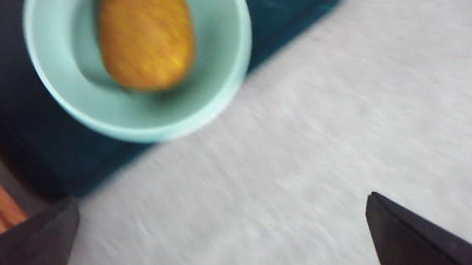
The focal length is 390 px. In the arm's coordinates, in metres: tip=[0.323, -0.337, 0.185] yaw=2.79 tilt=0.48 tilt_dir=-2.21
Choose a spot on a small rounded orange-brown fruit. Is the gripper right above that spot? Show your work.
Small rounded orange-brown fruit: at (146, 33)
Spot straight below the gripper: (194, 175)
Gap right in the image ≈ -0.032 m
Gap up in the image ≈ 0.087 m
Image right, in the arm's axes = (cos(yaw), sin(yaw)) = (cos(2.79), sin(2.79)) = (-0.939, 0.344)
Image up, in the arm's axes = (-sin(yaw), cos(yaw)) = (-0.344, -0.939)
Move = gap right × image right + gap up × image up = -0.032 × (-0.939, 0.344) + 0.087 × (-0.344, -0.939) = (0.000, -0.093) m
Goal = tip + move = (0.323, -0.337) + (0.000, -0.093) = (0.323, -0.430) m
Length of the move = √(0.000² + (-0.093)²) = 0.093 m
Lined up (within 0.02 m)? 0.093 ≥ 0.02, so no
